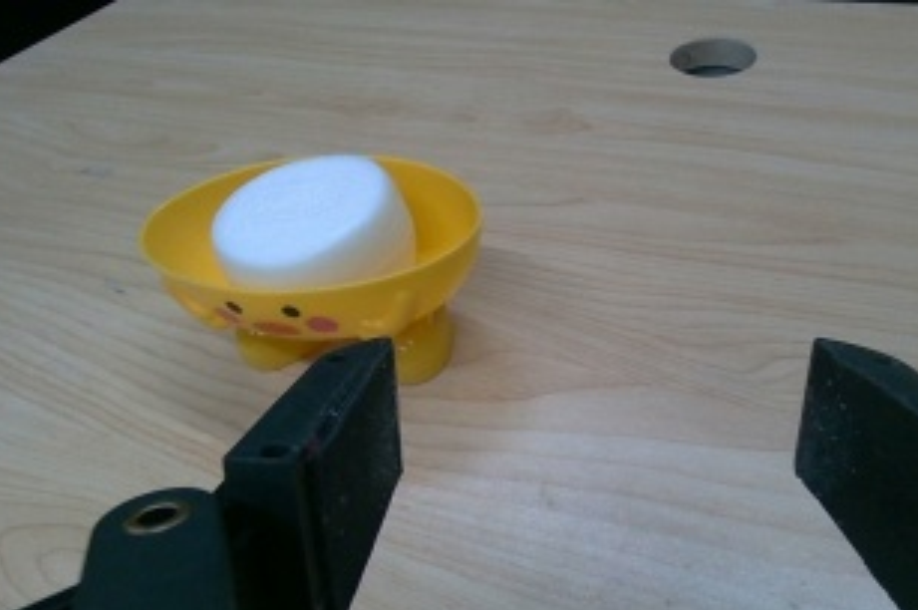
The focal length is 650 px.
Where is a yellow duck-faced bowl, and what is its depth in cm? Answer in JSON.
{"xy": [375, 309], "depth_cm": 20.4}
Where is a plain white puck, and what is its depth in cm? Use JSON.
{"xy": [312, 219], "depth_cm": 21.0}
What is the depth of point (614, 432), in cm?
21.8
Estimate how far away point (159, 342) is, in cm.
27.5
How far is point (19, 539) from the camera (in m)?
0.22
